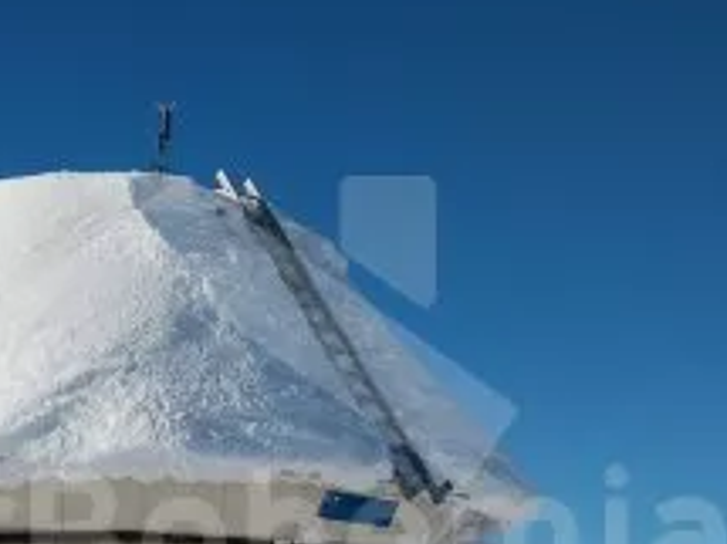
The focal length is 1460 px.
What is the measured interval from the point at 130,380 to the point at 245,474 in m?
1.55

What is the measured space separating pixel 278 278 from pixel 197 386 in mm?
2845

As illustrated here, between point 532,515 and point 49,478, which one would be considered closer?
point 49,478

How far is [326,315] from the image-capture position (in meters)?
16.3

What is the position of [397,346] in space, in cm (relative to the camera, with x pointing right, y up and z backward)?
(37, -86, -1681)

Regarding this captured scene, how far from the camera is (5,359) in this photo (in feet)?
45.7

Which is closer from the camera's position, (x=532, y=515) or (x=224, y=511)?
(x=224, y=511)

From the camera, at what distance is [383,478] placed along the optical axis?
14023mm

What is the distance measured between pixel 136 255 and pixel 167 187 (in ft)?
5.92

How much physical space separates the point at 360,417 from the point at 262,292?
6.55 ft

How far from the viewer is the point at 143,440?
13026 mm

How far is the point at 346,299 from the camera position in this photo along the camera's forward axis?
17191 mm

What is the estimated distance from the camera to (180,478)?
12.9 meters

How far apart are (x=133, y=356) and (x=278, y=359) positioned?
5.15 ft

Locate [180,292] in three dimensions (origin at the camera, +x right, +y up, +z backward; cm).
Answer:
(-190, -21, -1508)

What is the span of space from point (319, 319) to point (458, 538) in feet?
9.66

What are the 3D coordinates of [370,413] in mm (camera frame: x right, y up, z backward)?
(64, -1456, -14957)

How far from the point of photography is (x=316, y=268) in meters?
17.4

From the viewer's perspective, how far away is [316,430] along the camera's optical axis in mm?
13980

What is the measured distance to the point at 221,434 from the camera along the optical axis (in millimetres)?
13387
